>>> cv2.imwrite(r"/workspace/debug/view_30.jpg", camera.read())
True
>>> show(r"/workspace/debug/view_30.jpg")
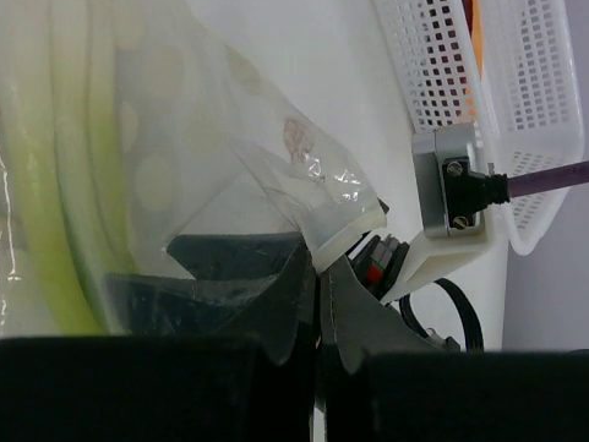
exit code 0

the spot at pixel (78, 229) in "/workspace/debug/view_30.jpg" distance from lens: 0.262 m
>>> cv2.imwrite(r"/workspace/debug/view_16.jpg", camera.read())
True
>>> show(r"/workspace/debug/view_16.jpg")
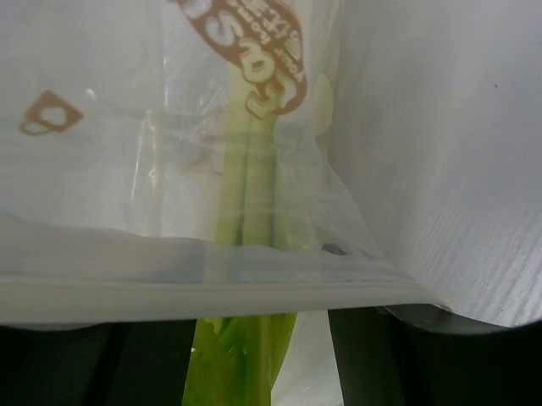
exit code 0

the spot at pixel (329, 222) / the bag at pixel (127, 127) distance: 0.154 m
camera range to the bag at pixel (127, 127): 0.230 m
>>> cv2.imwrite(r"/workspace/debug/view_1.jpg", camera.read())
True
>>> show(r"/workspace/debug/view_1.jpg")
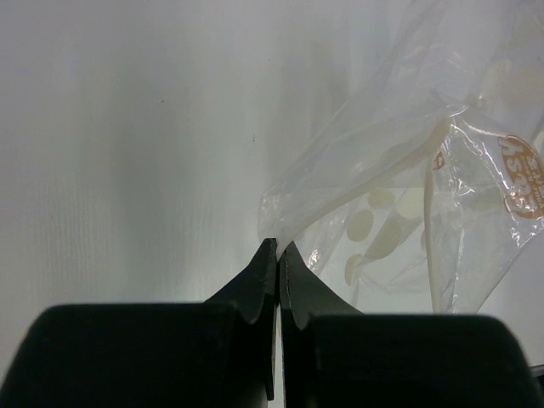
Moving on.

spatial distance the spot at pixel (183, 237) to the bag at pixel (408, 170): 0.242 m
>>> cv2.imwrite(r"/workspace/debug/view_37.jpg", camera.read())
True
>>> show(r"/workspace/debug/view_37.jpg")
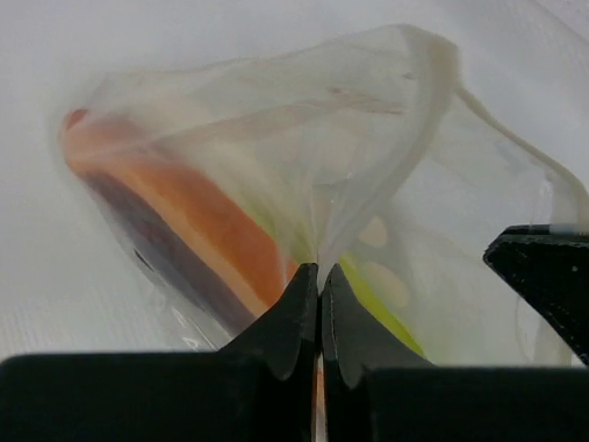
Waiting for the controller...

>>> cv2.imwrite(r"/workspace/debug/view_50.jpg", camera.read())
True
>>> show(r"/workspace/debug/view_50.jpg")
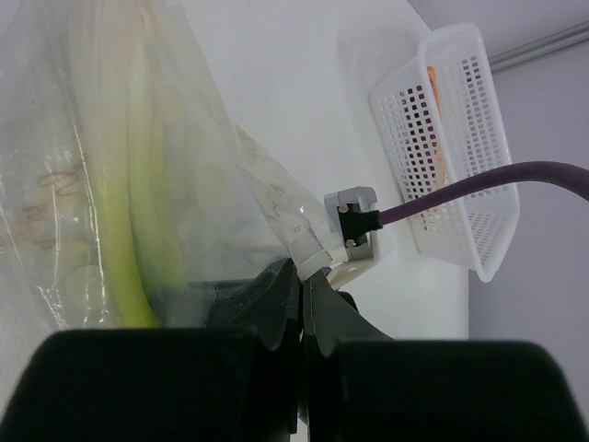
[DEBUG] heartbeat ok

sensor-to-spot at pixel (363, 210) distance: 0.194 m
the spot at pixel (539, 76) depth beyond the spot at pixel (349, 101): 0.262 m
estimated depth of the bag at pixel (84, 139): 0.250 m
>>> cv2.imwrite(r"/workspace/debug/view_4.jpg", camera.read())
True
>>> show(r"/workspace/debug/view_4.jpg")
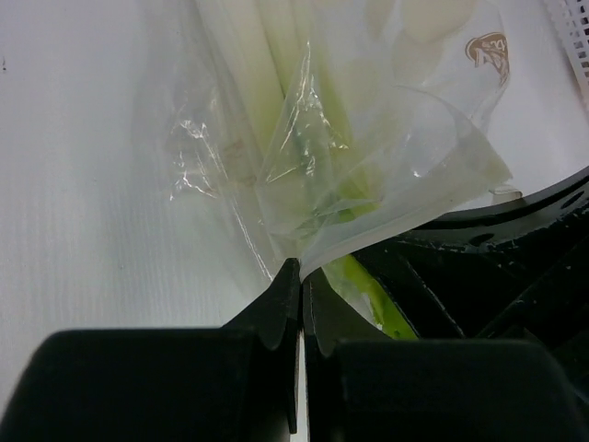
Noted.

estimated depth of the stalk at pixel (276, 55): 0.235 m
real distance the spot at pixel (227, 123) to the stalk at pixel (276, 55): 0.057 m
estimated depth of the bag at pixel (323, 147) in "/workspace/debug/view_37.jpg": 0.316 m
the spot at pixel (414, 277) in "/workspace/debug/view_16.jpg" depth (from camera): 0.170 m
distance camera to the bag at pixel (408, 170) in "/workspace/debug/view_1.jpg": 0.355 m
